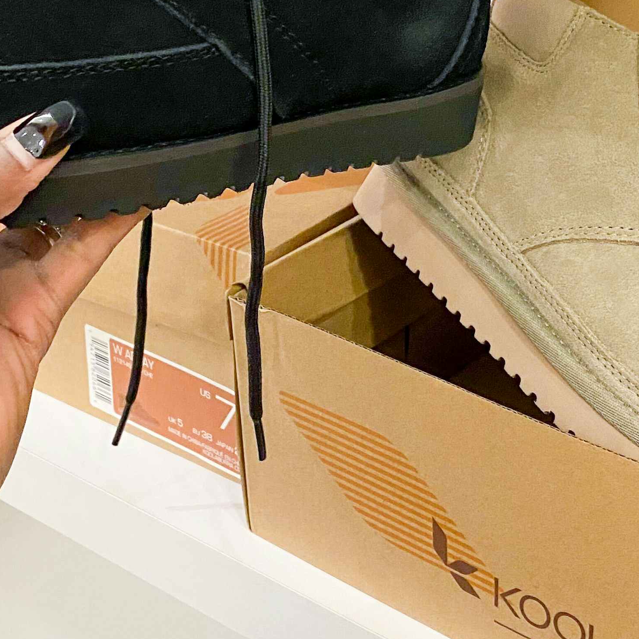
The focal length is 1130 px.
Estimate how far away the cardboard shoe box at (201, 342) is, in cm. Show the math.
Endpoints: (361, 169), (231, 478)
True size ≈ 18.0 cm
Size in pixels = √((361 − 231)² + (478 − 169)²) = 335 px
Distance from the camera = focal length × true size ÷ size in pixels = 1130 × 18.0 ÷ 335 = 60.7 cm
